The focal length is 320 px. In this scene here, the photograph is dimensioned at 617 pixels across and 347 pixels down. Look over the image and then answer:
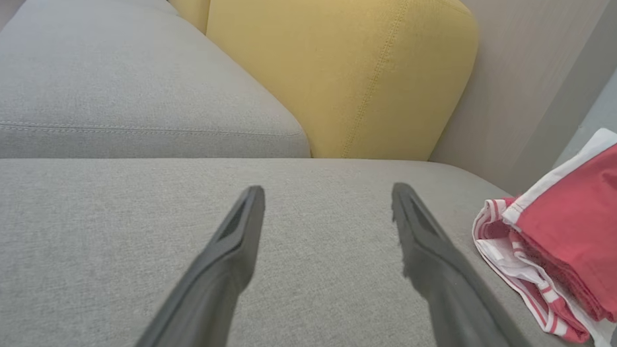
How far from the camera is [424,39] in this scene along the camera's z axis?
0.59 m

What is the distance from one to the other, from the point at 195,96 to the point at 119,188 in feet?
1.08

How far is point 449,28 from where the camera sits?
1.998ft

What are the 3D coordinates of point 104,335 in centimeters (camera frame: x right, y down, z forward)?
(-10.9, 8.7, 17.6)

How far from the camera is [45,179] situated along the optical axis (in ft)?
0.92

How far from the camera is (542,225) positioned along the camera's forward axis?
0.31 meters

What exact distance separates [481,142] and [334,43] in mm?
412

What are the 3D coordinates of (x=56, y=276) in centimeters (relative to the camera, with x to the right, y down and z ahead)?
(-15.1, 6.2, 19.7)

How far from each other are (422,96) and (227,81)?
0.42 m

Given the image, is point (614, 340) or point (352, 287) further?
point (614, 340)

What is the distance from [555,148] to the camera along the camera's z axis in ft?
2.48

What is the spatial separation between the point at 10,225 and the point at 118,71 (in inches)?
16.49

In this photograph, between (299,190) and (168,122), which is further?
(168,122)

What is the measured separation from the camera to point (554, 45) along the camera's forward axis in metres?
0.60

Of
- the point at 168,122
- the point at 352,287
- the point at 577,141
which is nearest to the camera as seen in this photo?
the point at 352,287

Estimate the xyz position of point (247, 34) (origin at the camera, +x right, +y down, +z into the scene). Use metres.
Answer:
(-0.196, -0.447, 1.036)

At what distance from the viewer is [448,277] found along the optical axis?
6.9cm

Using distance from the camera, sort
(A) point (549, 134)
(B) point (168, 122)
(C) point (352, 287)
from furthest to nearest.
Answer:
(A) point (549, 134), (B) point (168, 122), (C) point (352, 287)

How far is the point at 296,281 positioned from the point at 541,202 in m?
0.26

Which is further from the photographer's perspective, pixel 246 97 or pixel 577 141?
pixel 577 141

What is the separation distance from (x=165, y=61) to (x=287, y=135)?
303mm

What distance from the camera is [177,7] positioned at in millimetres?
1795

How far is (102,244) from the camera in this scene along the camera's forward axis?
0.23 m
